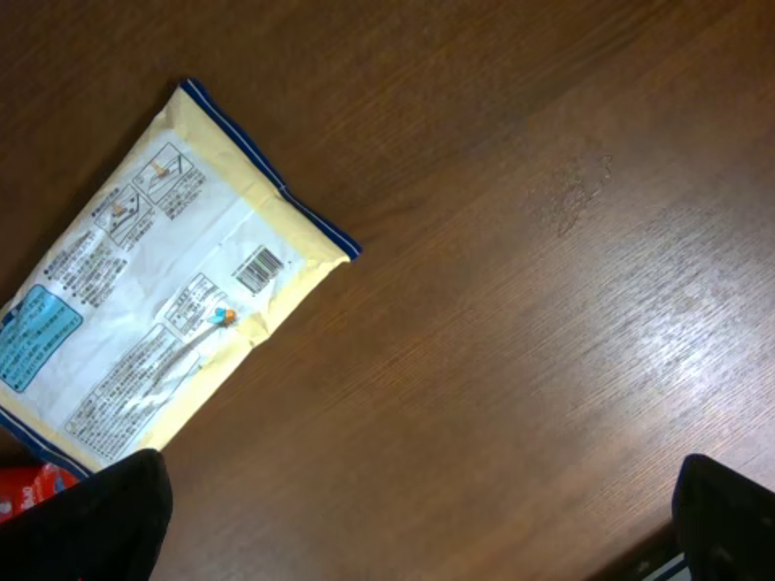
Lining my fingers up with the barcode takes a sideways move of 9.3 centimetres to the left.
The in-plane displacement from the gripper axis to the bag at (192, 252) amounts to 13.1 centimetres to the left and 3.4 centimetres down.
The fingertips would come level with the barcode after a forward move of 20.8 centimetres.
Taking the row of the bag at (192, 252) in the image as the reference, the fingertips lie below it.
